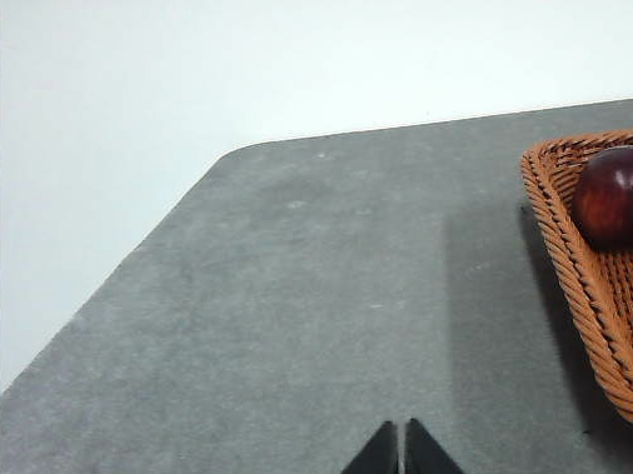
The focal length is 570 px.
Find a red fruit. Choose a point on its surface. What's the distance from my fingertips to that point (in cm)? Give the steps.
Where the fingertips would meet: at (406, 437), depth ≈ 12.3 cm
Red fruit: at (624, 199), depth ≈ 34.1 cm
Ahead = object depth - fingertip depth = 34.1 - 12.3 = 21.8 cm
Right of the fingertips ≈ 13.2 cm
Down from the fingertips ≈ -9.0 cm
Total distance = sqrt(ahead^2 + right^2 + down^2) = sqrt(21.8^2 + 13.2^2 + (-9.0)^2) = 27.0 cm
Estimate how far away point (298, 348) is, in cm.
34.8
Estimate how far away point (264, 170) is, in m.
0.653
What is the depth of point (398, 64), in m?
0.664
